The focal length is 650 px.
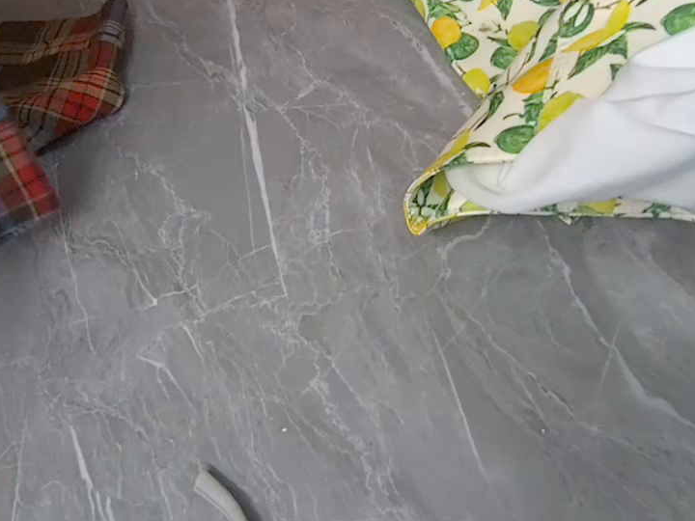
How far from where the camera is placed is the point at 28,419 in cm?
33.2

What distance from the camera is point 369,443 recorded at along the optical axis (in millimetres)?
294

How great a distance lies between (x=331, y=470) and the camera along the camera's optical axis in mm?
291

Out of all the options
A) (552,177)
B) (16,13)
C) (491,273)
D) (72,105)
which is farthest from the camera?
(16,13)

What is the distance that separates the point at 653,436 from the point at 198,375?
21.0cm

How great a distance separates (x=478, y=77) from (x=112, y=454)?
0.897 ft

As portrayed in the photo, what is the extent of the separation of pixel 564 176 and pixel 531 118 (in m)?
0.05

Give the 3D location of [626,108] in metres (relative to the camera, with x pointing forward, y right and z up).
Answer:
(0.222, 0.100, 0.051)

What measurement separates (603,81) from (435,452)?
0.544 feet

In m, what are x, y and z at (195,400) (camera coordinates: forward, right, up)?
(0.320, -0.070, -0.061)

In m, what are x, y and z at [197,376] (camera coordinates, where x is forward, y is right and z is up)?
(0.327, -0.071, -0.052)

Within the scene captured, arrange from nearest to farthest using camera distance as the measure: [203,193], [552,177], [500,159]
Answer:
[552,177] → [500,159] → [203,193]

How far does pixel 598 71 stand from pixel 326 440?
19.3cm

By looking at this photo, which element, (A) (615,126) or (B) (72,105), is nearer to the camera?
(A) (615,126)

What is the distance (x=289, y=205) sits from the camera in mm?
369

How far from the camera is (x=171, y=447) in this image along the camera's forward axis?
311 millimetres

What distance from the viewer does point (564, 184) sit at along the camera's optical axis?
9.54 inches

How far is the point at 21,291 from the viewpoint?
14.68 inches

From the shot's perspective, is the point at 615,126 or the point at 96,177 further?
the point at 96,177

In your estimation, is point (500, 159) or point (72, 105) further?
point (72, 105)

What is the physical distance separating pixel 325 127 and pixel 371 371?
0.15 meters

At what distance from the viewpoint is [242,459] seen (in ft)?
0.99

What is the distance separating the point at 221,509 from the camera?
29.2 centimetres
